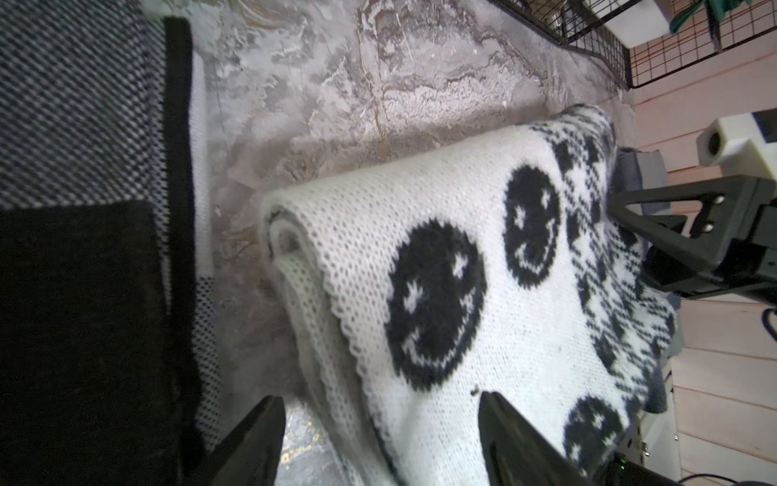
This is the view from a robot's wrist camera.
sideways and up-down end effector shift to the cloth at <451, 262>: 0.028 m right and 0.033 m up.
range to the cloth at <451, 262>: 0.111 m.
